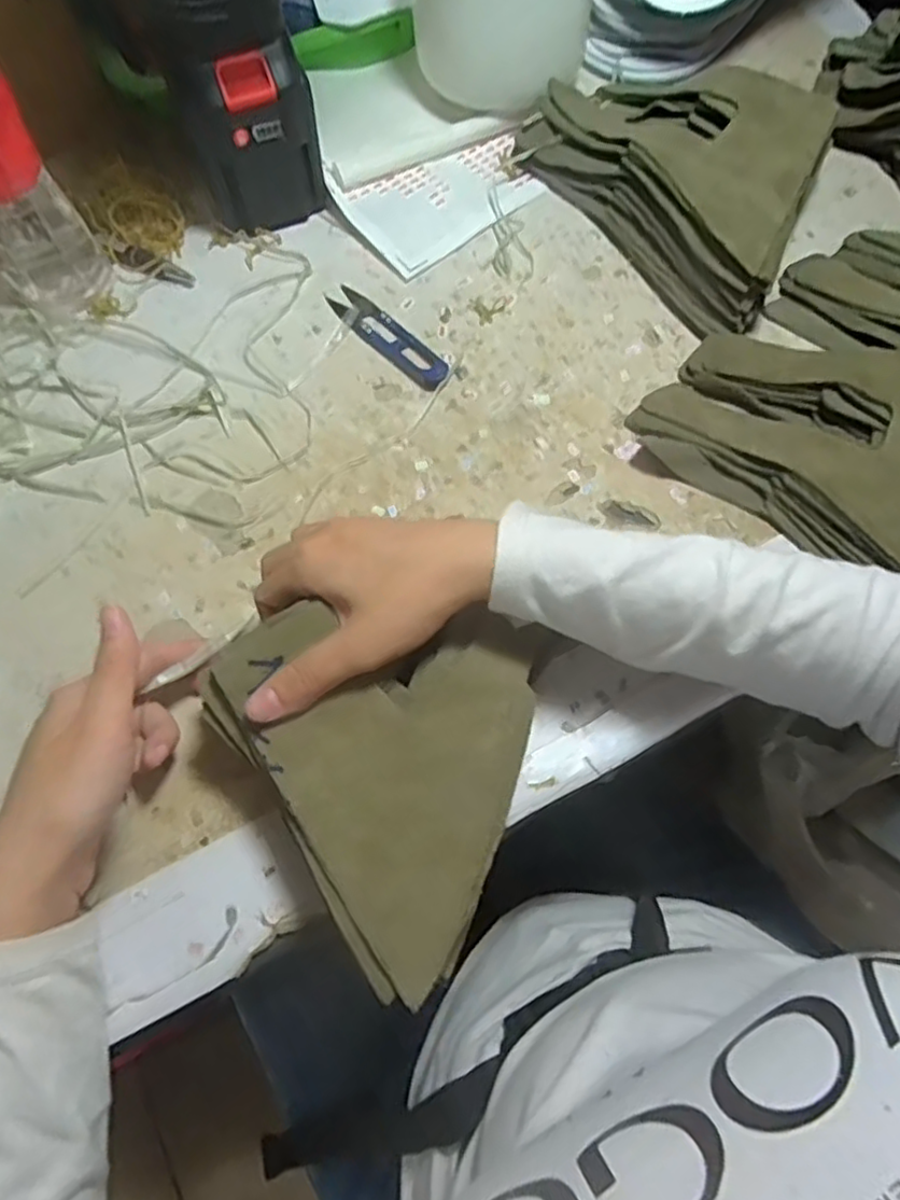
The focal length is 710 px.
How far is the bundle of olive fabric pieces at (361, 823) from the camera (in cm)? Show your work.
Opposite edges: (415, 654), (415, 1011)
Real span ≈ 15.4 cm
Span in the image = 1011 − 654 = 357 px
Depth = focal length × real span ÷ span in the image = 710 × 15.4 ÷ 357 = 30.6 cm
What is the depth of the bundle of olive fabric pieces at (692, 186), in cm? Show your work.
Opposite edges: (514, 147), (828, 147)
Real span ≈ 20.8 cm
Span in the image = 828 − 514 = 314 px
Depth = focal length × real span ÷ span in the image = 710 × 20.8 ÷ 314 = 47.0 cm
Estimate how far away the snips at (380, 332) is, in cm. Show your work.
Opposite edges: (327, 296), (440, 387)
Real span ≈ 9.3 cm
Span in the image = √((440 − 327)² + (387 − 296)²) = 145 px
Depth = focal length × real span ÷ span in the image = 710 × 9.3 ÷ 145 = 45.5 cm
